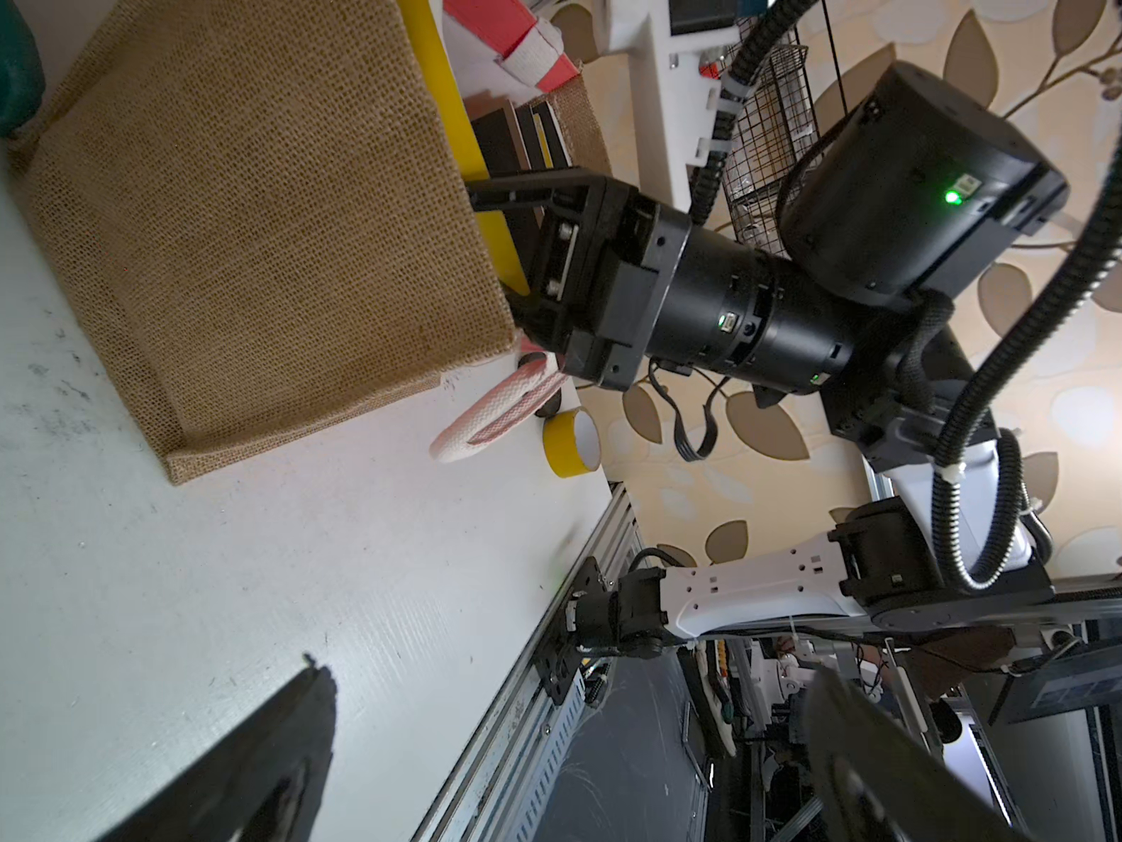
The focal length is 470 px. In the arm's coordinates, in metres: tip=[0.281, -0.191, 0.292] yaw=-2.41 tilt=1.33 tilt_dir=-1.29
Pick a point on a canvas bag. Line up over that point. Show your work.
Canvas bag: pixel (260, 220)
Spot straight below the gripper: (34, 735)
Error right in the picture ≈ -0.056 m (as if seen from straight overhead; perspective puts the point's pixel right of the landing spot)
Error up in the picture ≈ 0.159 m
Picture right, in the arm's axes = (cos(yaw), sin(yaw)) = (cos(-2.41), sin(-2.41)) = (-0.744, -0.668)
Picture up, in the arm's axes = (-sin(yaw), cos(yaw)) = (0.668, -0.744)
Move = error right × picture right + error up × picture up = -0.056 × (-0.744, -0.668) + 0.159 × (0.668, -0.744) = (0.148, -0.081) m
Target = tip + move = (0.281, -0.191) + (0.148, -0.081) = (0.429, -0.272) m
Distance to move = √(0.148² + (-0.081)²) = 0.169 m
Lined up before moving (within 0.02 m)? 0.169 ≥ 0.02, so no
